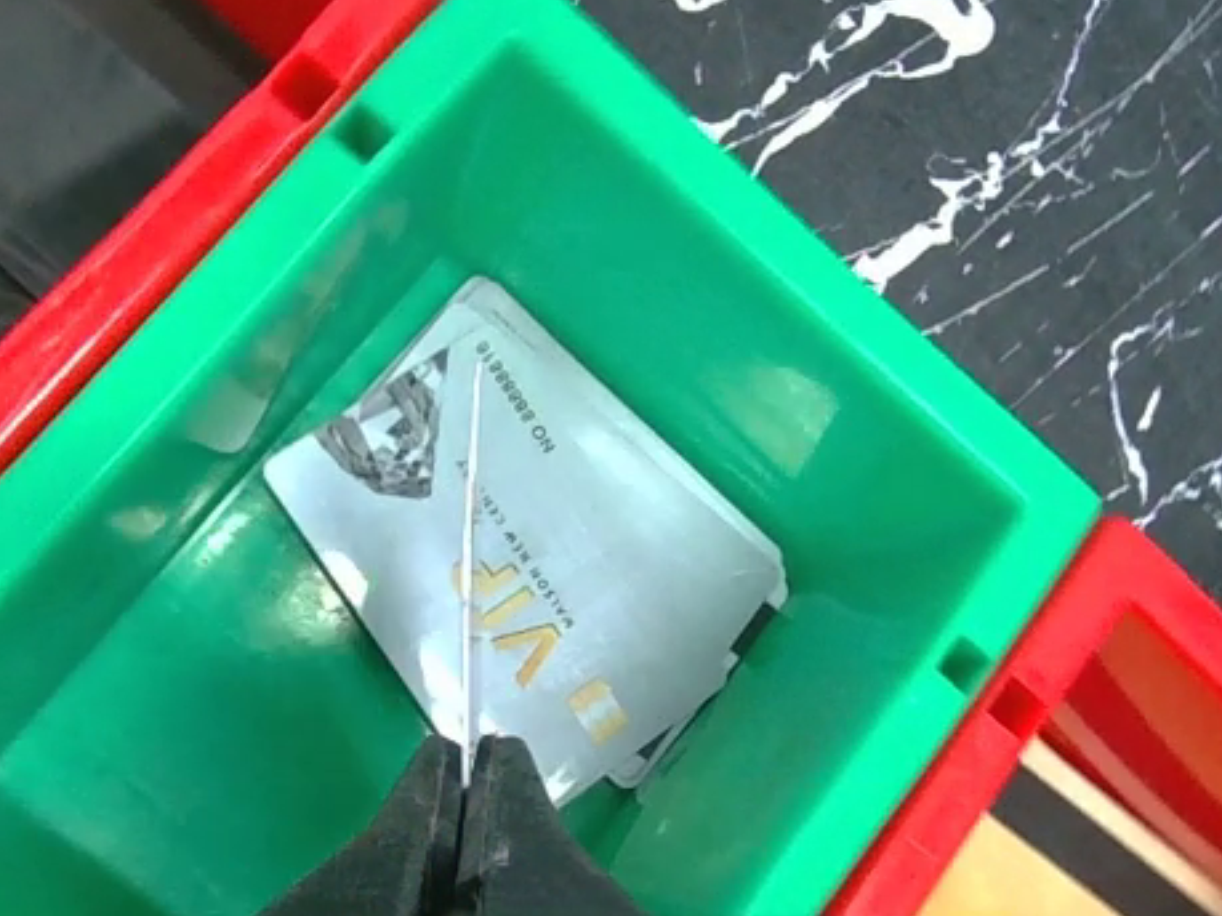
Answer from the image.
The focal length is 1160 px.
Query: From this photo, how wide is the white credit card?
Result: About 8.7 cm
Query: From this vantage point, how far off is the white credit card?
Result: About 22.7 cm
